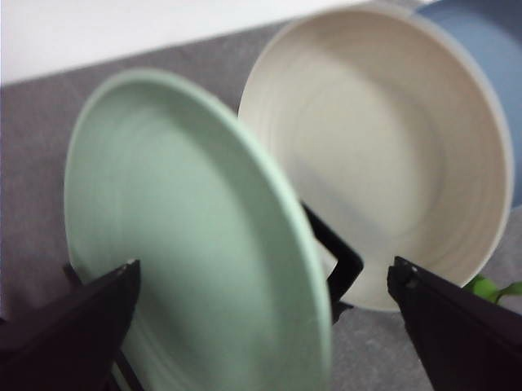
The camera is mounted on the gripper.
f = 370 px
Input: How far to the left or right of where the gripper is pointing is the blue plate near (486, 26) in centimetres? A rough figure will do.
Output: 19 centimetres to the right
Input: How far is the green plate near (173, 189) beyond where the jaws currently end, along the gripper axis in centimetres? A rough figure will do.
Output: 8 centimetres
Input: The green plate near (173, 189) right of the gripper? Reply YES or NO.
Output: NO
Input: Based on the wrist camera, what up or down move of the end effector aligns it with the blue plate near (486, 26) in centimetres? A rough figure will do.
Output: 10 centimetres up
Input: If the end effector travels 10 centimetres straight along where it's pointed, does it stop short of the blue plate near (486, 26)? Reply YES or NO.
Output: YES
